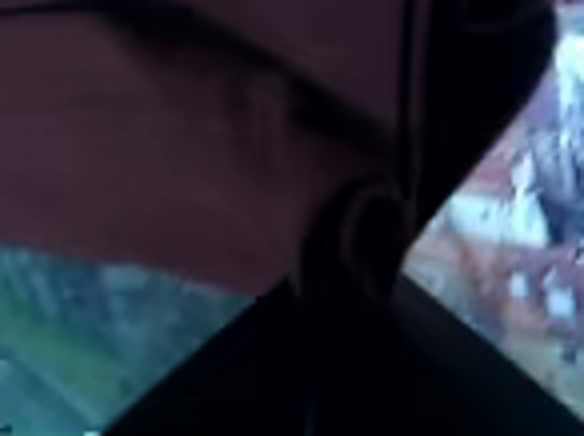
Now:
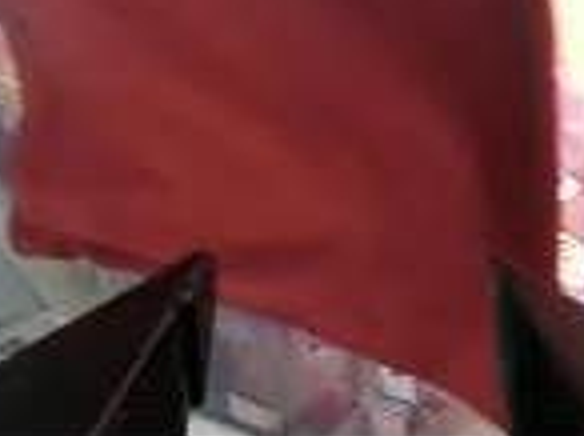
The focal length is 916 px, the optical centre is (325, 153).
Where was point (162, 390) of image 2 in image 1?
on the gripper
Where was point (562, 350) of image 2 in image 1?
on the gripper
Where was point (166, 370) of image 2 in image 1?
on the gripper
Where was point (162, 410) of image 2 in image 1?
on the gripper
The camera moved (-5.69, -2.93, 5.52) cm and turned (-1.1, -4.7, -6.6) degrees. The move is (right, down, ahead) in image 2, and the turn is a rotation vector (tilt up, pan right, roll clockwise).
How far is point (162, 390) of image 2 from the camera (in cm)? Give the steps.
Same point in image 1: it moves with the camera, so can't triangulate
Estimated depth ≈ 13.6 cm
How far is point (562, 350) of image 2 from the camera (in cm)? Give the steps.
Same point in image 1: it moves with the camera, so can't triangulate
Estimated depth ≈ 12.6 cm
